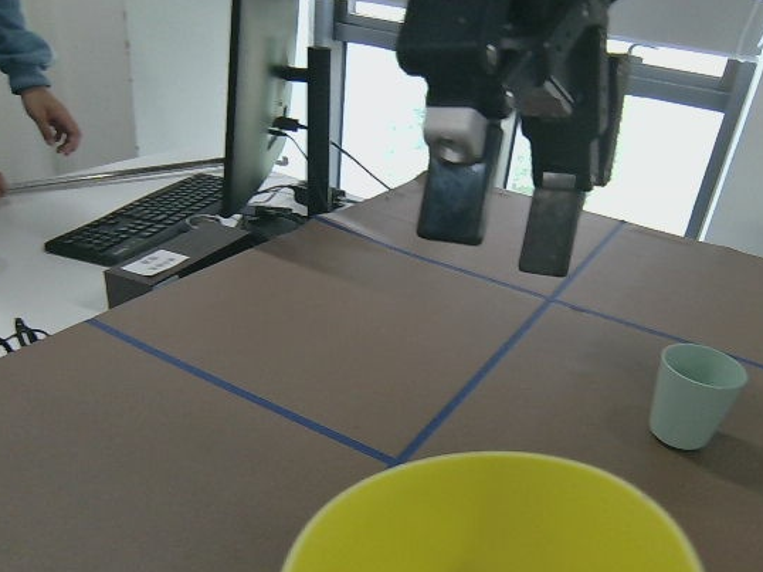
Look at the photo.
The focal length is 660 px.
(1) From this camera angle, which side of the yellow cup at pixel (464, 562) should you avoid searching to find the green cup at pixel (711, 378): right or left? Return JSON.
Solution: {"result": "left"}
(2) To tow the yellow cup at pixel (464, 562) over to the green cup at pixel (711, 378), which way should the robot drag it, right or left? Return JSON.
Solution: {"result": "right"}
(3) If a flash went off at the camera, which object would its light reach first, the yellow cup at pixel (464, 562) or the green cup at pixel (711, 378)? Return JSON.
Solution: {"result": "the yellow cup"}
